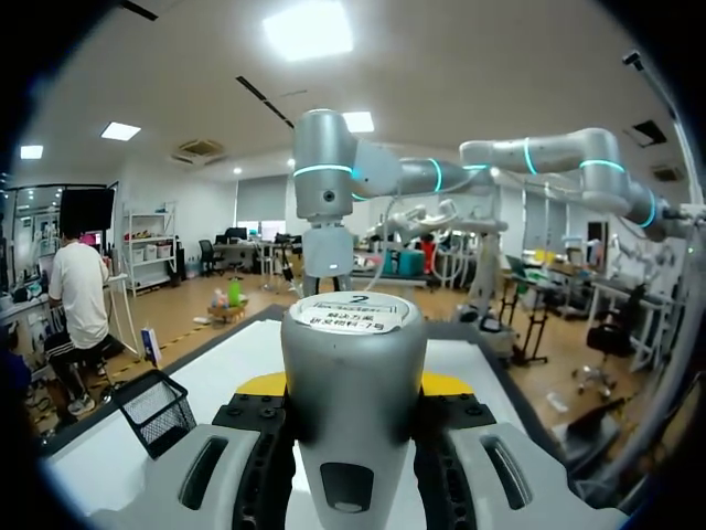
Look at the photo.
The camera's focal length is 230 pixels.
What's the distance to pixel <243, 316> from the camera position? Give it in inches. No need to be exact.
Somewhere near 103 inches.
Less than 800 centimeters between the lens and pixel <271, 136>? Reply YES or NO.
YES.
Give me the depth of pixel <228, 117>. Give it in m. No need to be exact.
About 2.28 meters from the camera.
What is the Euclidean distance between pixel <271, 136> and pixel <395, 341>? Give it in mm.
About 4055 millimeters apart.
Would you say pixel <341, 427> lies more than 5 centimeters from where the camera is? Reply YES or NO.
YES.
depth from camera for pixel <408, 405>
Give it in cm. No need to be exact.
Looks like 7 centimeters.
